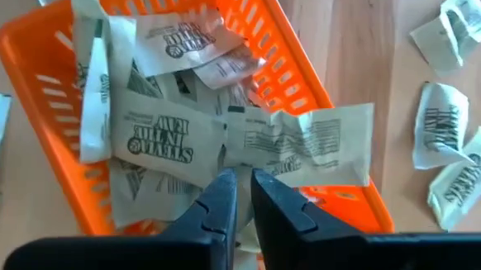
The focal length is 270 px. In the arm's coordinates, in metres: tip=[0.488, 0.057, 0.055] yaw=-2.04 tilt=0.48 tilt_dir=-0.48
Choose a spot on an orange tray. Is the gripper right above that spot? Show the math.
Orange tray: at (33, 43)
Spot straight below the gripper: (237, 173)
Offset right in the picture: about -0.094 m
Offset up in the picture: about 0.059 m
Picture right, in the arm's axes = (cos(yaw), sin(yaw)) = (cos(-2.04), sin(-2.04)) = (-0.452, -0.892)
Picture up, in the arm's axes = (-sin(yaw), cos(yaw)) = (0.892, -0.452)
Move = offset right * picture right + offset up * picture up = -0.094 * (-0.452, -0.892) + 0.059 * (0.892, -0.452) = (0.095, 0.057) m
New position = tip + move = (0.488, 0.057) + (0.095, 0.057) = (0.583, 0.114) m
Length of the move = sqrt(0.095^2 + 0.057^2) = 0.111 m
Lined up (within 0.02 m)? 0.111 >= 0.02, so no
